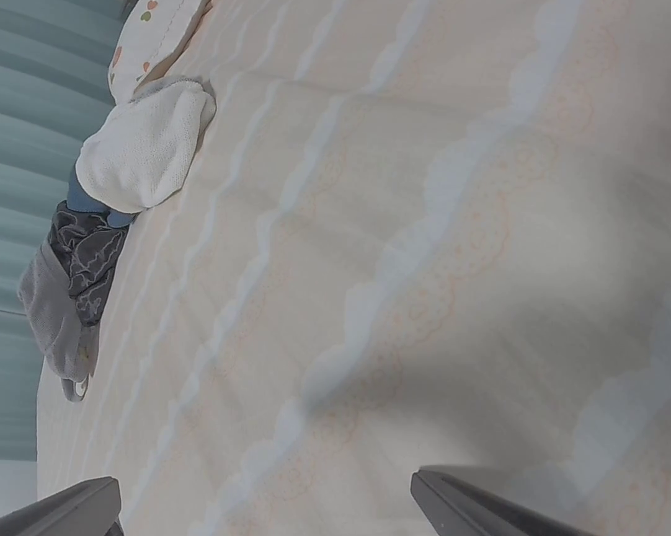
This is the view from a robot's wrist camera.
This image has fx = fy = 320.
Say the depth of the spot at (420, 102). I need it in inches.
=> 5.0 in, roughly.
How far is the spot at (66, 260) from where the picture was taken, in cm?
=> The camera is 37.7 cm from the spot at (66, 260).
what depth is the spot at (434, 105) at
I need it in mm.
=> The spot at (434, 105) sits about 122 mm away.
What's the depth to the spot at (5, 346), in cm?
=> About 118.7 cm from the camera.
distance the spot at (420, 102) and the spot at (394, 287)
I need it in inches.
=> It comes to 3.0 in.
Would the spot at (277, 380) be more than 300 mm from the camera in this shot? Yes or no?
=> no
